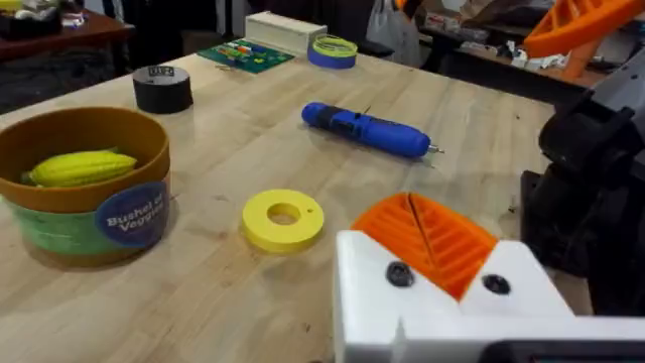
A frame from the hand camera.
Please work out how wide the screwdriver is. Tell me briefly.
I'd put it at 2 inches.
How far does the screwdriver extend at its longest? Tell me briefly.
Roughly 8 inches.
